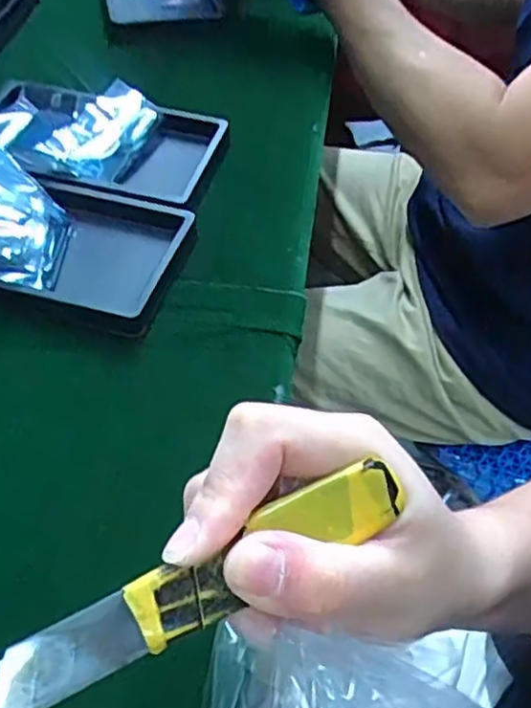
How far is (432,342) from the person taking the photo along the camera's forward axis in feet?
2.20

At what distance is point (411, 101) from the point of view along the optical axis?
0.46 m

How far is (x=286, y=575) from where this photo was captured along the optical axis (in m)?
0.16

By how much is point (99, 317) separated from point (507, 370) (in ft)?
1.54

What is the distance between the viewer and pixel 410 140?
500mm

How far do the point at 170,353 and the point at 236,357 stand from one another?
34 millimetres

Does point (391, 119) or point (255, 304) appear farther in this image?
point (391, 119)

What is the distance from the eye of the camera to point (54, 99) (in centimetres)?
46.7

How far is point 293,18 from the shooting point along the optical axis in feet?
1.84

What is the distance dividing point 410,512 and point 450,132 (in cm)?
32.7

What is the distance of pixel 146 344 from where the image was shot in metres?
0.34

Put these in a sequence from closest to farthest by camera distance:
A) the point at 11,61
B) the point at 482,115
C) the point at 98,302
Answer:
the point at 98,302, the point at 482,115, the point at 11,61

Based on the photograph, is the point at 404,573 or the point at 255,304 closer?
the point at 404,573

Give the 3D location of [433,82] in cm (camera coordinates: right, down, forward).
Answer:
(11.0, -17.5, 45.8)

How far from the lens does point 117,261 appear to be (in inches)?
14.99

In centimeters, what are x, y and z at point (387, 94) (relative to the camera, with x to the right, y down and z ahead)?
(8.4, -17.8, 48.5)

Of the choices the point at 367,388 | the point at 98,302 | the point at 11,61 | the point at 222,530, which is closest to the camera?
the point at 222,530

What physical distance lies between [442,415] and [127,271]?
1.394ft

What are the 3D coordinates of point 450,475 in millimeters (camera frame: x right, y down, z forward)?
(202, 133, 725)

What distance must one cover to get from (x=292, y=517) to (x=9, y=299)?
23.4 centimetres

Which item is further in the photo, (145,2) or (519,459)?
(519,459)

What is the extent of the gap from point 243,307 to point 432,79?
218mm

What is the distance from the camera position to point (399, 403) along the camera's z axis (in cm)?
68.8
